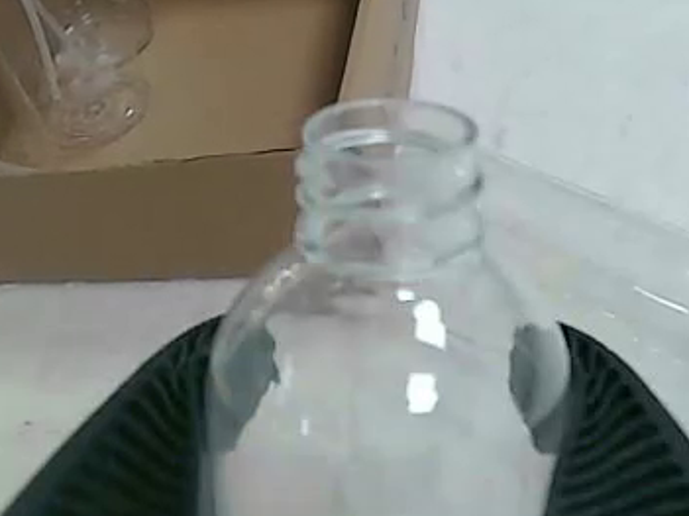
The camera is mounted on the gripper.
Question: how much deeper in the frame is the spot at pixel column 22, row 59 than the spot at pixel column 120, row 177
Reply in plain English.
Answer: In this image, the spot at pixel column 22, row 59 is behind the spot at pixel column 120, row 177 by roughly 6 cm.

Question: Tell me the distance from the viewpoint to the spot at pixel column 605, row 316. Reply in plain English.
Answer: From where the picture was taken, the spot at pixel column 605, row 316 is about 22 cm away.

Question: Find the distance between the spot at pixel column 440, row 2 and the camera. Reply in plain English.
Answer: Looking through the camera, the spot at pixel column 440, row 2 is about 32 cm away.

